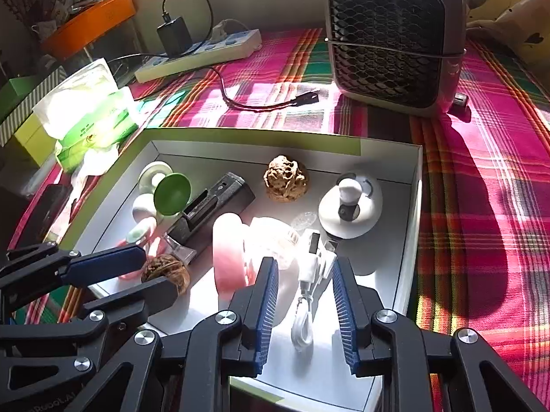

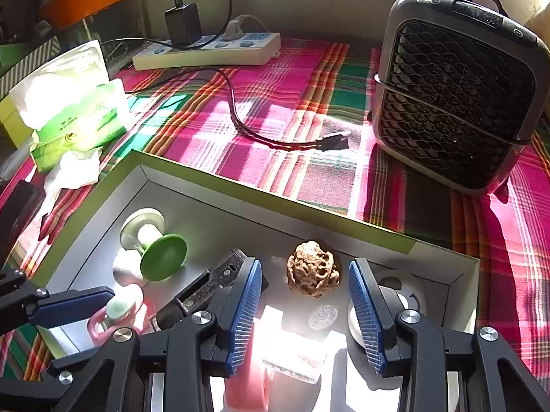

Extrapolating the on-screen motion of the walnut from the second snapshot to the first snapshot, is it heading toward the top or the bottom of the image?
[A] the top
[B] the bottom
A
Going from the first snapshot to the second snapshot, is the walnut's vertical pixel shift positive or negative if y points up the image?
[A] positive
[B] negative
B
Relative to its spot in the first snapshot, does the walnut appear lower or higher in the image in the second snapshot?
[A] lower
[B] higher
A
